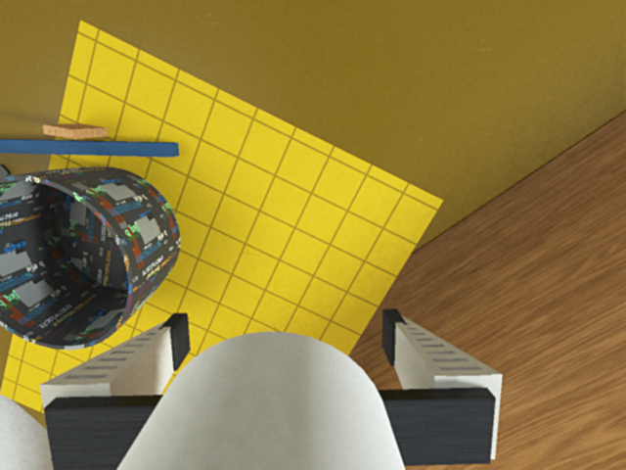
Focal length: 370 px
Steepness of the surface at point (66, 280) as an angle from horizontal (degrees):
84
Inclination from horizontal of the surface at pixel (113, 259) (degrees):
0
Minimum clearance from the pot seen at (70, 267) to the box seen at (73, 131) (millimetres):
30
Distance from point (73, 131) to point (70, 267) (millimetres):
193
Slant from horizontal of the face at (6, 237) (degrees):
87
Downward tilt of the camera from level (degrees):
71
